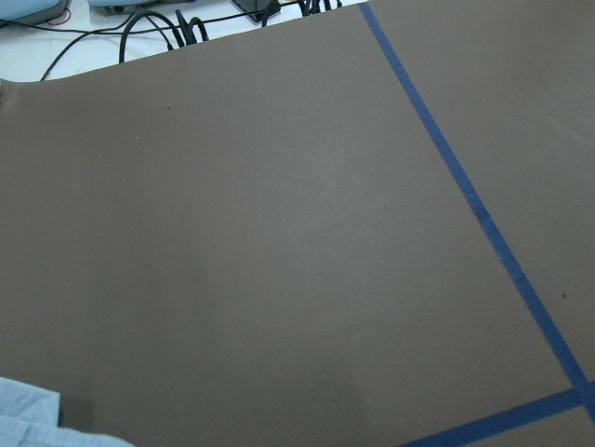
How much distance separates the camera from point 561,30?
0.409 metres

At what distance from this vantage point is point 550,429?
0.245 metres

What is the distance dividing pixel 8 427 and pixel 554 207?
401mm

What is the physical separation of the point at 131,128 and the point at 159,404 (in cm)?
24.1

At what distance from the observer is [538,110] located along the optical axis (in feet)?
1.189

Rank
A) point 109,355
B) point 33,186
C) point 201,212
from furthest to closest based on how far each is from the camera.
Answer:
1. point 33,186
2. point 201,212
3. point 109,355

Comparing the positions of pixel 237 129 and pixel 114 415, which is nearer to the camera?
pixel 114 415

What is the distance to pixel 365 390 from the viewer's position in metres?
0.263

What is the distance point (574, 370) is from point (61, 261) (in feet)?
1.180

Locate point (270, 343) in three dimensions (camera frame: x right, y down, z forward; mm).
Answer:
(-19, 80, 283)

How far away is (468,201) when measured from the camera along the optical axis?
0.325m

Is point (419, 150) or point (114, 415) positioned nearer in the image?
point (114, 415)

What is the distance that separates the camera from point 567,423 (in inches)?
9.69

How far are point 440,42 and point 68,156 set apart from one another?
36.1 cm

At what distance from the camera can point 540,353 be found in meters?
0.267

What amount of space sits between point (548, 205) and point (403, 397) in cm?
17.9

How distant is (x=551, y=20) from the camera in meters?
0.416

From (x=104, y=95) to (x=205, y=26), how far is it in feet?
0.860

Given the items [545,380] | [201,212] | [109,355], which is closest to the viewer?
[545,380]

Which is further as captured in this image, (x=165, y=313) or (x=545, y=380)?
(x=165, y=313)

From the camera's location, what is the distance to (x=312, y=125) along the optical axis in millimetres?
375

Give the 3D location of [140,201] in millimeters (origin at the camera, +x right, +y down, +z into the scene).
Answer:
(-128, -17, 350)

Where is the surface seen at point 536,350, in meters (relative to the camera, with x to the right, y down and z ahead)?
(0.148, 0.080, 0.267)
